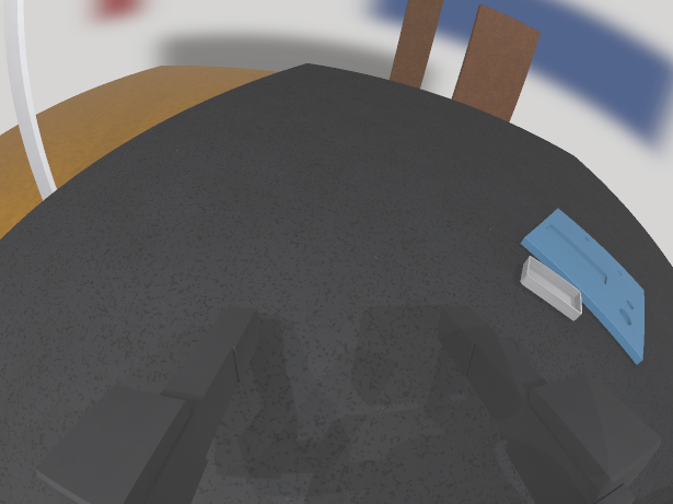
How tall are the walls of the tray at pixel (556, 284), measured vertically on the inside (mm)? 8
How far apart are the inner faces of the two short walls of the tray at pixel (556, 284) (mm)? 62
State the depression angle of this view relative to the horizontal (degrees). 42
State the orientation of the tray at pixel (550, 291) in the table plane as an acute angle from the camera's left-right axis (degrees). 37
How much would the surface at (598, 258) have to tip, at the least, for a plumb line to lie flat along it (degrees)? 89
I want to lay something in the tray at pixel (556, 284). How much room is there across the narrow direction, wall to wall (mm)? 30
